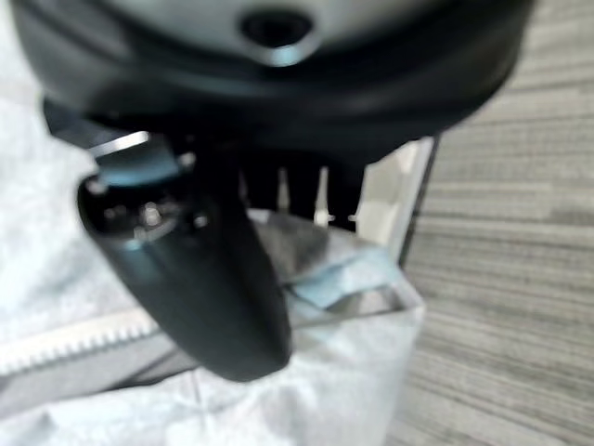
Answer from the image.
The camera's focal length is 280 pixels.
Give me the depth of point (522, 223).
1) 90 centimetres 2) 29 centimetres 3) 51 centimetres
3
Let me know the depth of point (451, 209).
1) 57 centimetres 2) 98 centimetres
1
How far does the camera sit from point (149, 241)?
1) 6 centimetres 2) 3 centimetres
1
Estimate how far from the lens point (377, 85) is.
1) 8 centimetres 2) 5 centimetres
2
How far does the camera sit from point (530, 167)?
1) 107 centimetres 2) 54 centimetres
2
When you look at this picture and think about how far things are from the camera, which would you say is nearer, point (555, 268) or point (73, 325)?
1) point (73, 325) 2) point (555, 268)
1
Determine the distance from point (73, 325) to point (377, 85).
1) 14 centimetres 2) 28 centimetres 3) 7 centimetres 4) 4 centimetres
1
